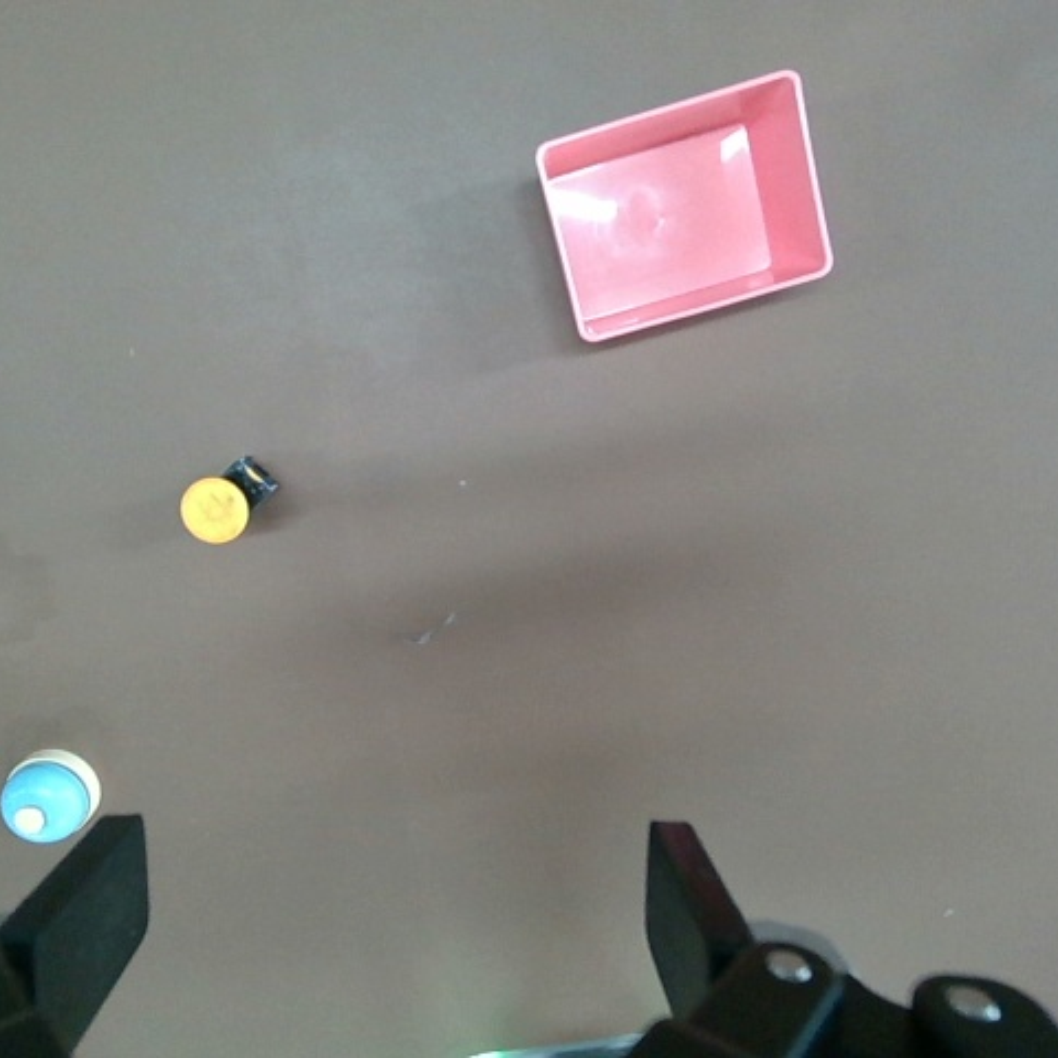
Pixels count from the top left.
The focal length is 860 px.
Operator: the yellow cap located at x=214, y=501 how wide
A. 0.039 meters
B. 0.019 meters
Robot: A.
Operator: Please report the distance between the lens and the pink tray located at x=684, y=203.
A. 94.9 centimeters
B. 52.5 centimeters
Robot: B.
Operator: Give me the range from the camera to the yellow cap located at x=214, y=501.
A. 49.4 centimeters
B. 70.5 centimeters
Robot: A.
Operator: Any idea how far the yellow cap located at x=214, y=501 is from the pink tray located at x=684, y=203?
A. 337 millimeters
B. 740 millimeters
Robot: A.
